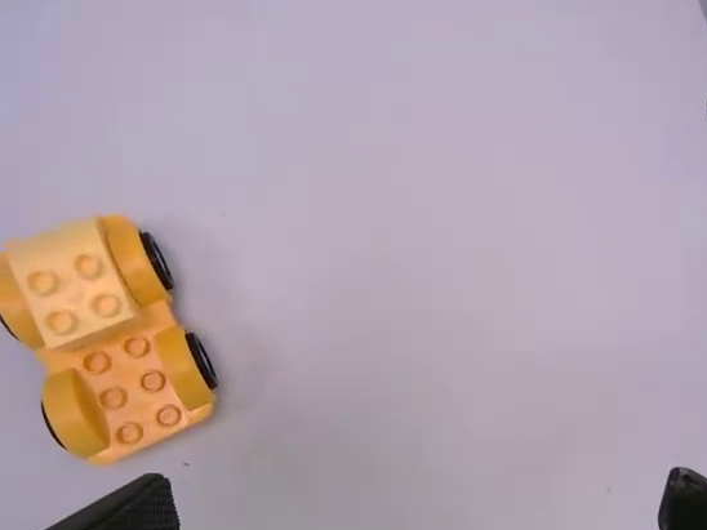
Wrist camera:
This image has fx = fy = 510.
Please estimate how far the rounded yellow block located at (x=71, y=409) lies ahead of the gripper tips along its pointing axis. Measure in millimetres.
83 millimetres more.

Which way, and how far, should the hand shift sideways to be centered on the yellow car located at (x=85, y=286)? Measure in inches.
Just about 4.9 inches left.

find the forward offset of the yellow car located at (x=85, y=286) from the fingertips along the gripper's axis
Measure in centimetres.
Roughly 10.5 centimetres.

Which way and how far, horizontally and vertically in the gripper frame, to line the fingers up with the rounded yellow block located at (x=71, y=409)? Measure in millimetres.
You'd move 130 millimetres left and 41 millimetres down.

